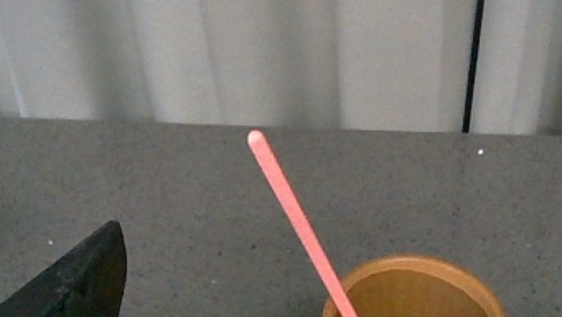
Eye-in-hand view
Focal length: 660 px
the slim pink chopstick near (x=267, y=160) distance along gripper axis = 14 centimeters
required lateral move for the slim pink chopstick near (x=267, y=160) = left
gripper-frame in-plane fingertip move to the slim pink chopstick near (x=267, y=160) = 3 centimeters left / 8 centimeters down
